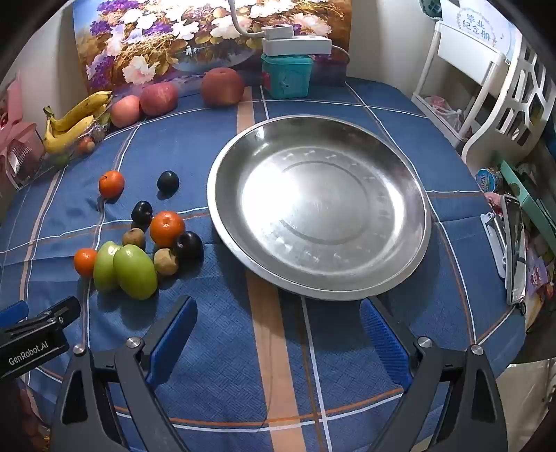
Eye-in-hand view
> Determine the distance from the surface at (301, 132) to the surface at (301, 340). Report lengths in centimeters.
24.6
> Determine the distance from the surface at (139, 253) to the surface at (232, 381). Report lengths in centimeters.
13.7
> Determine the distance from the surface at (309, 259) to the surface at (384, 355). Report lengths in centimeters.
12.7
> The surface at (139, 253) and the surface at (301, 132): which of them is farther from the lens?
surface at (301, 132)
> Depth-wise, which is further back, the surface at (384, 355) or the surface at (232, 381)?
surface at (232, 381)
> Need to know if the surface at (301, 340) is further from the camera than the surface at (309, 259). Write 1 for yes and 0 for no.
0
